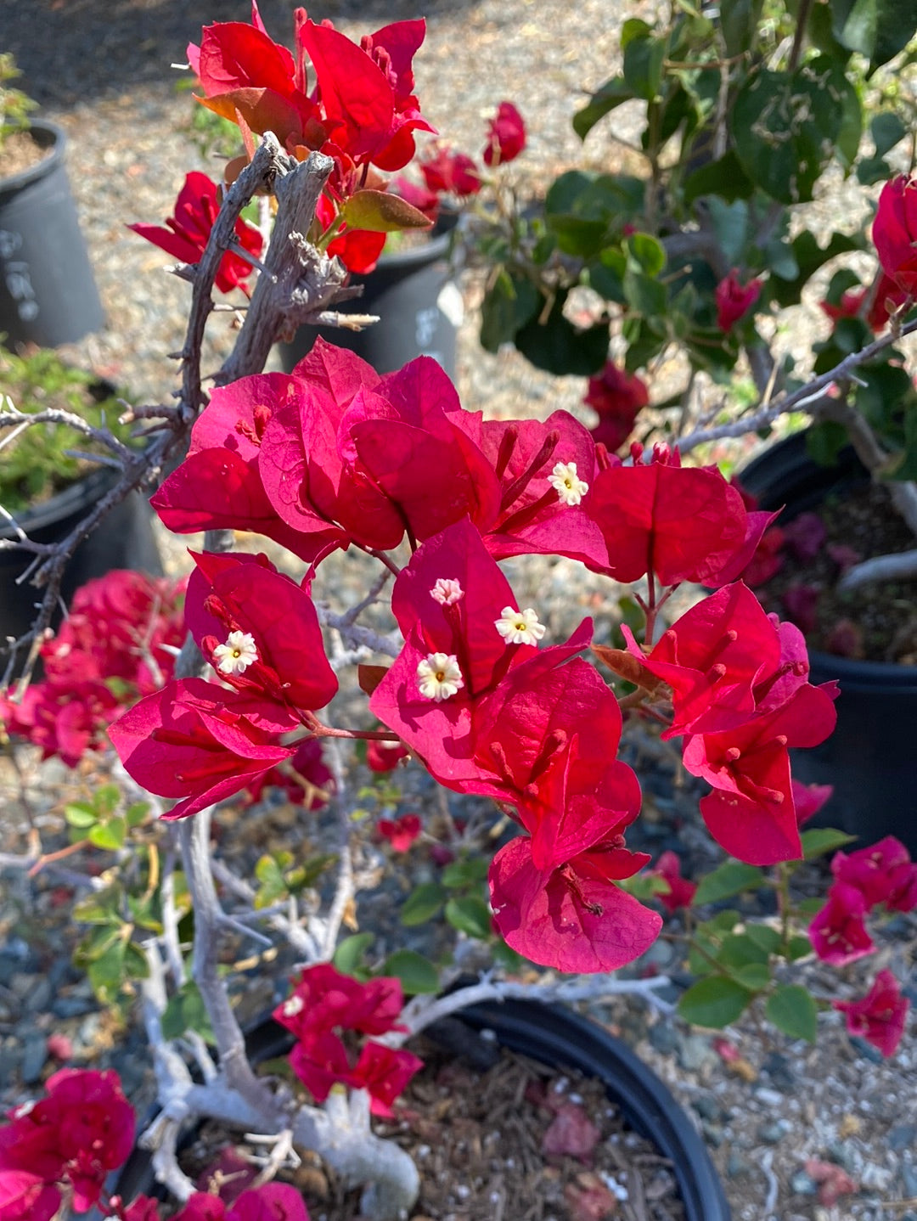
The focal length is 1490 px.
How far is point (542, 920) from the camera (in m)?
0.657
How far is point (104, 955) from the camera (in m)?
0.939
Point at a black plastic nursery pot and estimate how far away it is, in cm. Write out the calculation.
Pixel: (399, 310)
Opposite edges: (287, 371), (451, 278)
Span in the image = sqrt((451 - 287)^2 + (371 - 278)^2) = 189 px
True span: about 21.3 cm
Distance from the camera = focal length * true span / span in the image = 1490 * 21.3 / 189 = 167.9 cm
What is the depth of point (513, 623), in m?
0.662
